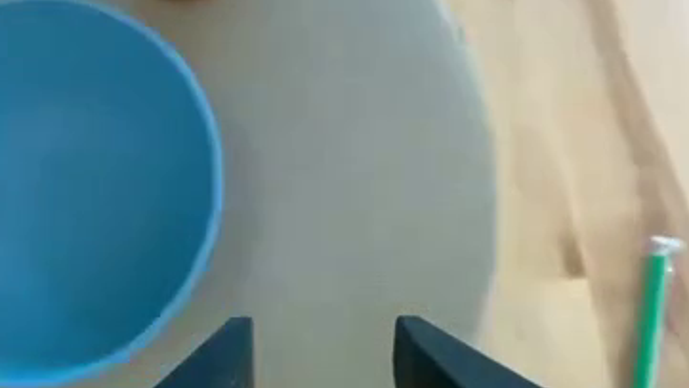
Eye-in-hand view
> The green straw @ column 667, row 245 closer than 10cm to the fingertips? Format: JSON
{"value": false}
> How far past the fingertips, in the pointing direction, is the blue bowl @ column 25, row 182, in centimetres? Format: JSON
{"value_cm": 18.5}
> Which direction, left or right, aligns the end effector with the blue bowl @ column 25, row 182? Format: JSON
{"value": "left"}
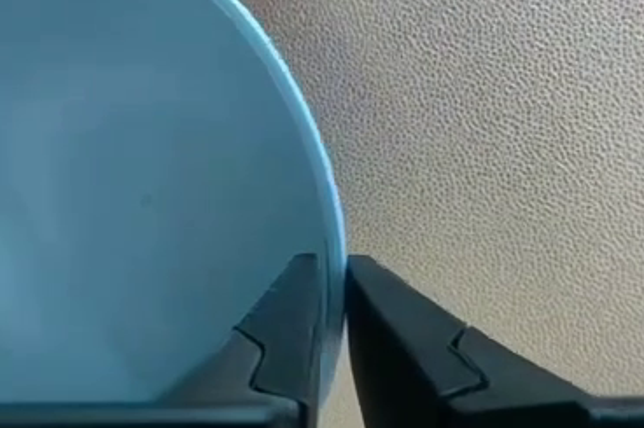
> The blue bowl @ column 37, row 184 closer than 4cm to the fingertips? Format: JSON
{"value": false}
